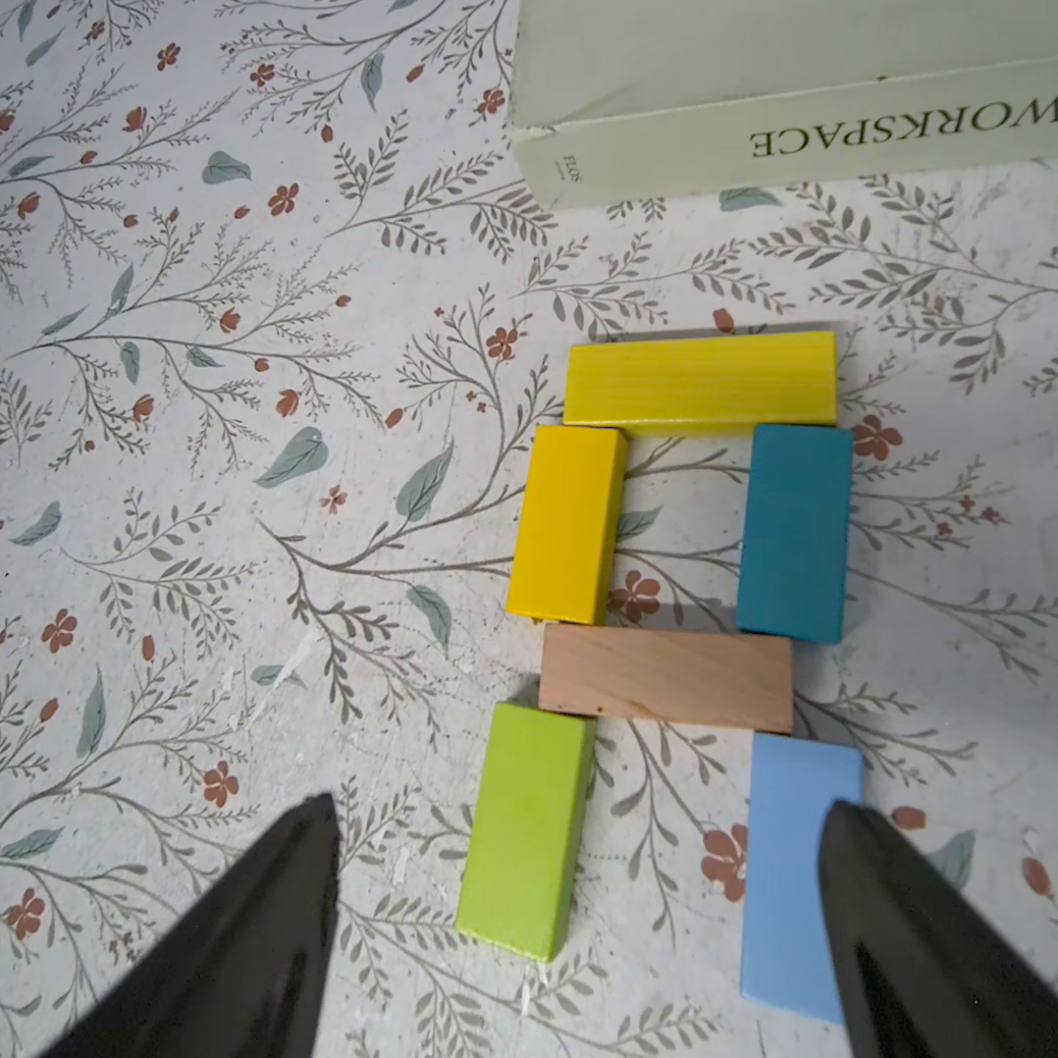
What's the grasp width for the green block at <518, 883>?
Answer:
32 mm.
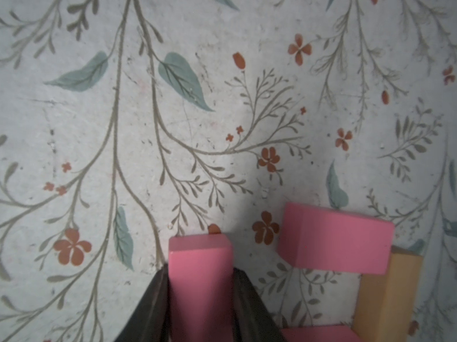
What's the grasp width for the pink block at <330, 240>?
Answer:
29 mm.
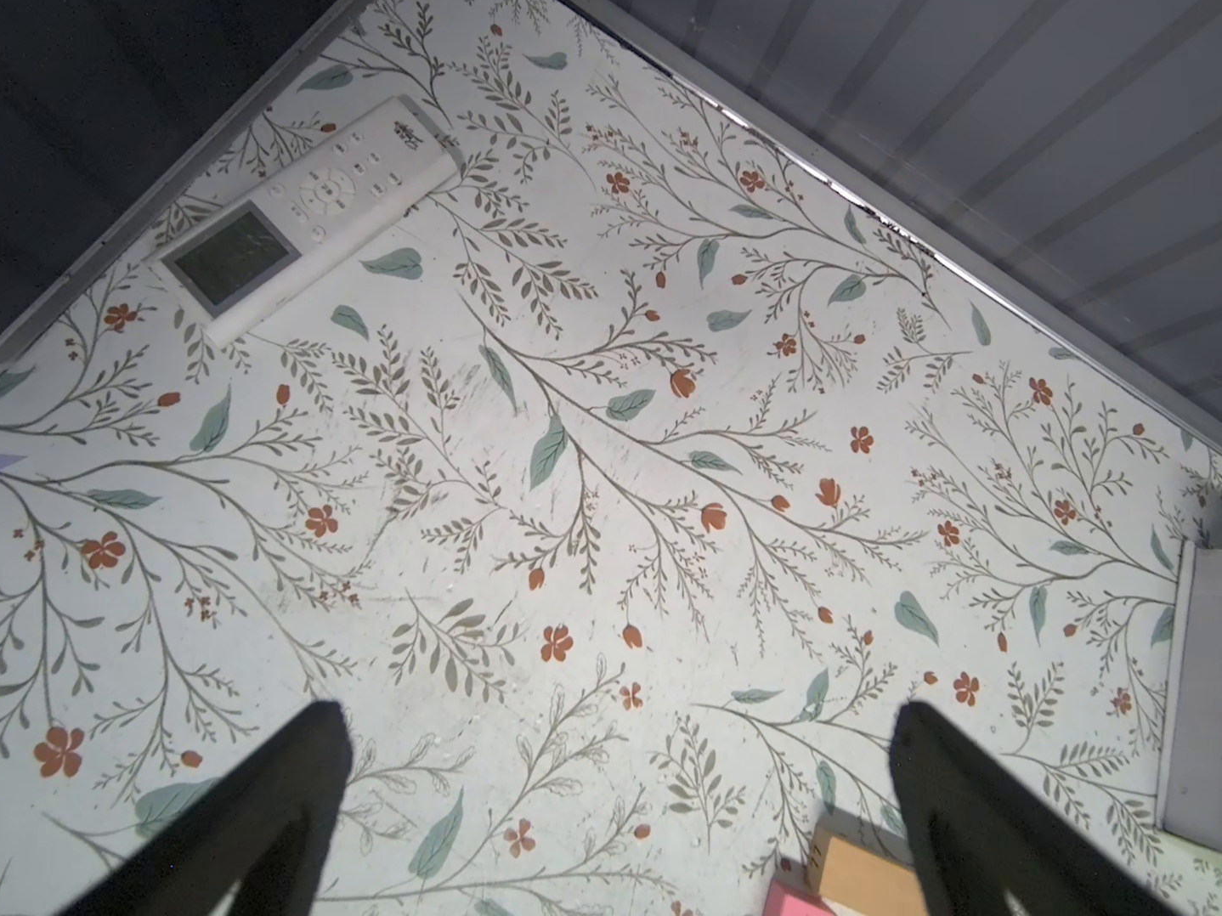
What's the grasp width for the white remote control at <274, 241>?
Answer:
53 mm.
